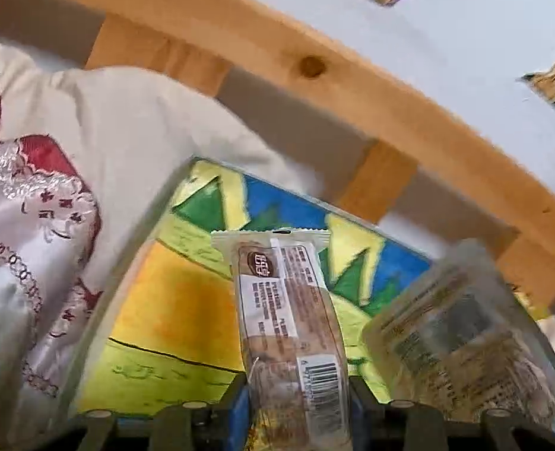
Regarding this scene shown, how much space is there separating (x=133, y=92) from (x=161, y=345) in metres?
0.191

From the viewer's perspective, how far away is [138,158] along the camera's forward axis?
0.298 metres

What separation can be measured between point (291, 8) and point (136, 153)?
0.698ft

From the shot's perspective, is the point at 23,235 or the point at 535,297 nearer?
the point at 23,235

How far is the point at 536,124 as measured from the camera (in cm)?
43.7

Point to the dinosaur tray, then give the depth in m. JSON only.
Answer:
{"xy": [170, 319], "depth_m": 0.260}

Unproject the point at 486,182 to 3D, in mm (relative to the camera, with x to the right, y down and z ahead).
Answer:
(202, -46, 394)

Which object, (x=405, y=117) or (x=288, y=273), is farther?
(x=405, y=117)

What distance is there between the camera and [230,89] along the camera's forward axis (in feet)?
1.198

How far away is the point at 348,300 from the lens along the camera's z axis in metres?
0.338

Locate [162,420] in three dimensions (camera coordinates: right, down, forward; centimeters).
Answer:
(-2.6, 4.2, 8.8)

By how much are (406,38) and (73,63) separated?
31.5 cm

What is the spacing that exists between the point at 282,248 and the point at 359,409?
0.285ft

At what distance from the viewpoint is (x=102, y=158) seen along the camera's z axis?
0.274m

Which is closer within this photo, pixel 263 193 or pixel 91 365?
pixel 91 365

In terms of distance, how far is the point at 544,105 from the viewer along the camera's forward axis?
42.6 centimetres

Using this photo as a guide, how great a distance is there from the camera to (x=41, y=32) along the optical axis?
1.085ft

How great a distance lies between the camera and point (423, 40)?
40.1 cm
